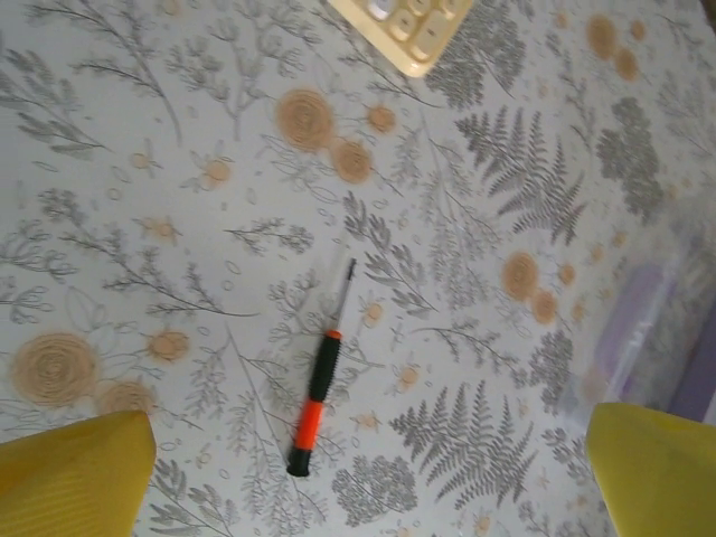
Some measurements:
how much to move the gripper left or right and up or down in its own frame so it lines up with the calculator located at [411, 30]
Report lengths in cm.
You'd move 3.0 cm right and 8.9 cm up.
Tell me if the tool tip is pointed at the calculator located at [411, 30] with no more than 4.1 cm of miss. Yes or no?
no
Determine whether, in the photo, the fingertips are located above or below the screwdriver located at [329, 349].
In the photo, the fingertips are below the screwdriver located at [329, 349].
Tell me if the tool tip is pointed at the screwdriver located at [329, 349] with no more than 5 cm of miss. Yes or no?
no
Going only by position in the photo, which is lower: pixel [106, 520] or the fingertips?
Pixel [106, 520] is lower in the photo.
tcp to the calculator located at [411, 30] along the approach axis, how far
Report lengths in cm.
It's 25.7 cm.
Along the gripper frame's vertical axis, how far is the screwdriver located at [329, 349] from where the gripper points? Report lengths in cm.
Move 10.0 cm down.
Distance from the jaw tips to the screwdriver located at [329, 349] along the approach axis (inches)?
Estimated 6.5 in.
